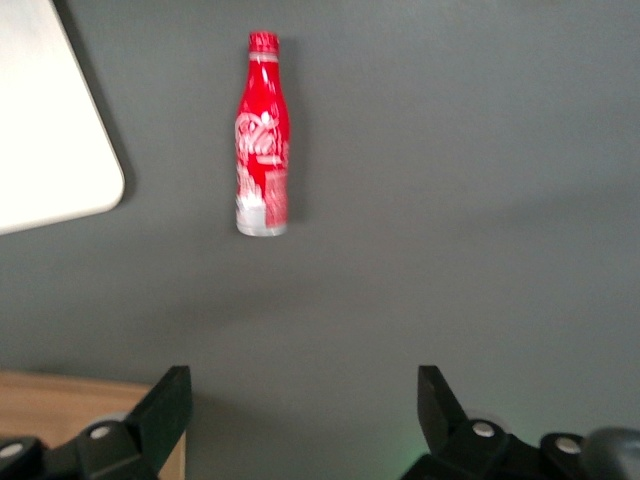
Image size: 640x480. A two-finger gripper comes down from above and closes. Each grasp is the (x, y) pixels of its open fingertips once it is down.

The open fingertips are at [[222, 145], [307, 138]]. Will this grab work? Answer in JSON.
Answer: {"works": true}

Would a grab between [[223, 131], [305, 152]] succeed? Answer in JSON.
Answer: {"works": true}

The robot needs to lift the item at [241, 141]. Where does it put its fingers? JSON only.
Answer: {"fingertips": [[228, 136], [300, 140]]}

